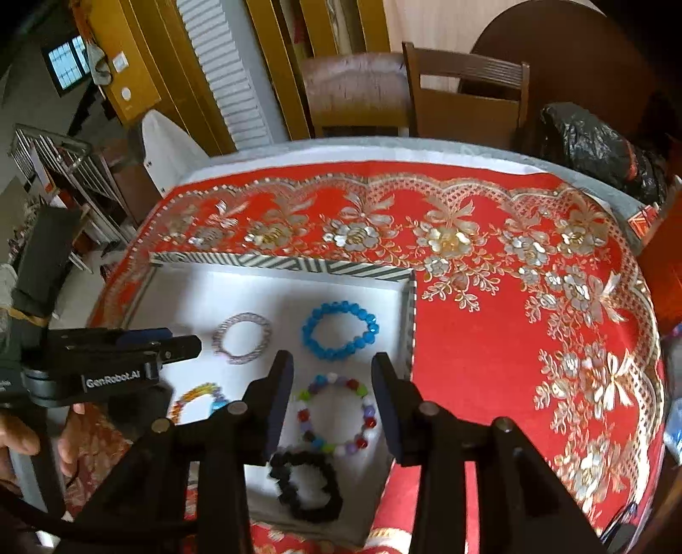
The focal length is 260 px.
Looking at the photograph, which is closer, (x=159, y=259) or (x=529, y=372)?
(x=529, y=372)

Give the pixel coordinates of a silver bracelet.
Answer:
(244, 333)

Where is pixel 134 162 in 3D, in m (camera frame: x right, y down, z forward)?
(-0.772, -0.509, 0.721)

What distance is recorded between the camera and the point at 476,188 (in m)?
0.312

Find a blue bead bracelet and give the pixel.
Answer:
(340, 330)

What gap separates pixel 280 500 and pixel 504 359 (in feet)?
0.753

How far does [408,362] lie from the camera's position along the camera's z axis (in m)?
0.182

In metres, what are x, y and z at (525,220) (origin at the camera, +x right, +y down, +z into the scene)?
(0.263, -0.094, 0.267)

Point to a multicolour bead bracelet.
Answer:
[337,414]

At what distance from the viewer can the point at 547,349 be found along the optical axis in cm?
18.4

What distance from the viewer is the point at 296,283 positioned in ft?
0.895

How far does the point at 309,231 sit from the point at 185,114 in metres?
0.979

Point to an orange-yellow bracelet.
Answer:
[192,395]

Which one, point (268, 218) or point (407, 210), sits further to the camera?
point (268, 218)

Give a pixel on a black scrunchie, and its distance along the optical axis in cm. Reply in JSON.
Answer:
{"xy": [307, 484], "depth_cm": 16.7}

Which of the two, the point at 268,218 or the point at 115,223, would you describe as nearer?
the point at 268,218

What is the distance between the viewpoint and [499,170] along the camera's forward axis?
0.328 m

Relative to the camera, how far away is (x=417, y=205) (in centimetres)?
31.1

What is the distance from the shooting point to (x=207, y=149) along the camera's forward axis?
0.942m

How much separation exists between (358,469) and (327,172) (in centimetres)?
39.1

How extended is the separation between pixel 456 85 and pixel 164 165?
1099 mm

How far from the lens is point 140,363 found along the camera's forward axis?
0.110 metres
